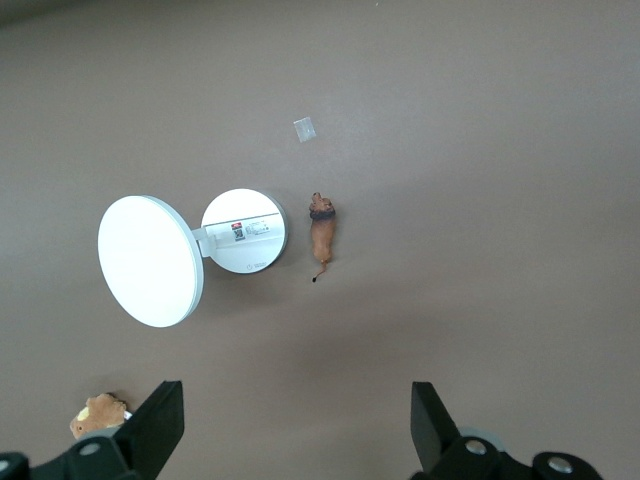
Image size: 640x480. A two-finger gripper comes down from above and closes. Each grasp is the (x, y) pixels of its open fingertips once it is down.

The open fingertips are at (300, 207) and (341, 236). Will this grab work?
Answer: Yes

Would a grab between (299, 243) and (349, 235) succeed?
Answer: Yes

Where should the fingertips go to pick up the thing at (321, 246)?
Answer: [[303, 230], [342, 228]]

